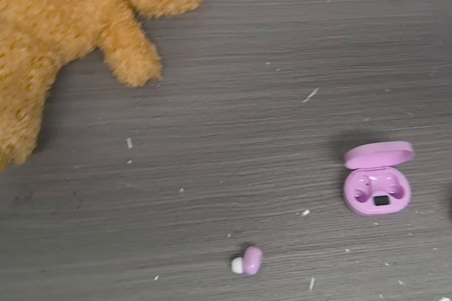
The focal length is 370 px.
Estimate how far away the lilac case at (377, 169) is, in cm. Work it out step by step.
Physical size ≈ 6.1 cm
Edges: (375, 215), (379, 143)
Size in the image = √((379 - 375)² + (215 - 143)²) = 72 px
Distance = focal length · physical size / size in the image = 370 · 6.1 / 72 = 31.3 cm
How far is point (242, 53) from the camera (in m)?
0.406
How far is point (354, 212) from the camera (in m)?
0.346
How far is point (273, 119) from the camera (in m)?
0.378
